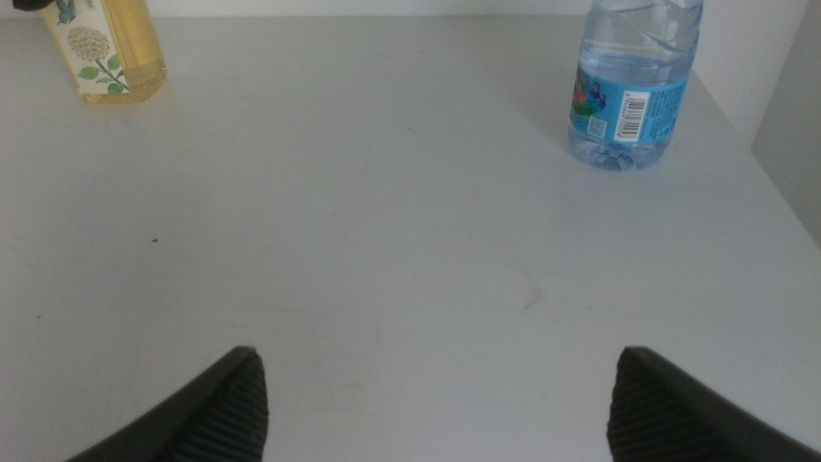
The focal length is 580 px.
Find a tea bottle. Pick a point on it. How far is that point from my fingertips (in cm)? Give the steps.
Where the fingertips would meet: at (443, 384), depth ≈ 11.9 cm
Tea bottle: at (114, 54), depth ≈ 41.7 cm
Ahead = object depth - fingertip depth = 41.7 - 11.9 = 29.8 cm
Right of the fingertips ≈ -21.8 cm
Down from the fingertips ≈ -15.7 cm
Straight-line distance = sqrt(ahead^2 + right^2 + down^2) = sqrt(29.8^2 + (-21.8)^2 + (-15.7)^2) = 40.1 cm
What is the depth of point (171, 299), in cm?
30.0
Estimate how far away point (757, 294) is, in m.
0.296
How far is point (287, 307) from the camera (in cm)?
29.5
